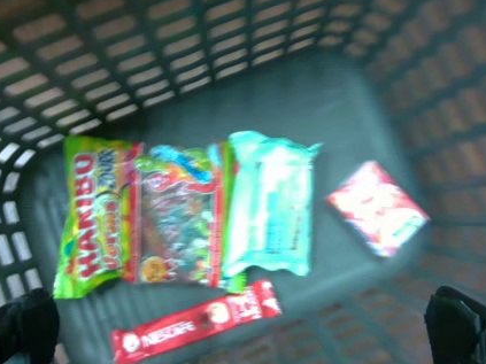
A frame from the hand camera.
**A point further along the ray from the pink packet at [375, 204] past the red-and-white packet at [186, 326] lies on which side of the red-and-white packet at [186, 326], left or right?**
Left

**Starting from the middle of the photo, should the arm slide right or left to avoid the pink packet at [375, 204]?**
Left

